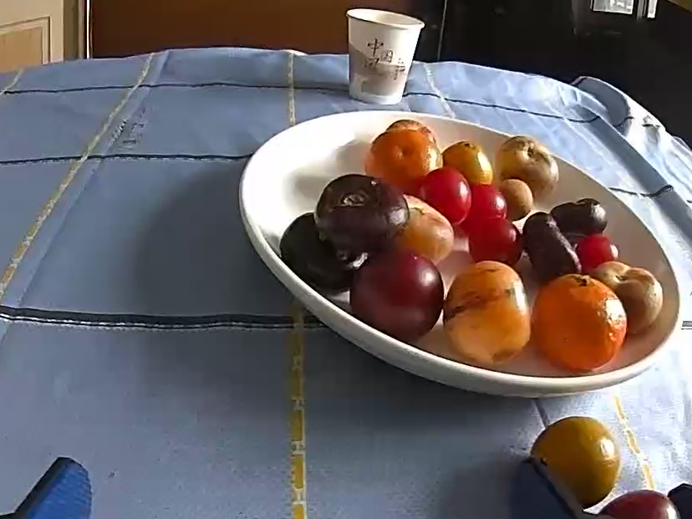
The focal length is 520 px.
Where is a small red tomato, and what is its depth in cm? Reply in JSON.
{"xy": [442, 190], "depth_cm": 26.5}
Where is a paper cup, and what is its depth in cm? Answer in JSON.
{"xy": [382, 39], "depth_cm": 41.1}
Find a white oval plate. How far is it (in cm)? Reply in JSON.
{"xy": [285, 175], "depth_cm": 29.7}
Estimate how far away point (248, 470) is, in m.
0.186
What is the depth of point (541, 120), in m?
0.485
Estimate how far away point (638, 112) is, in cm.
51.7
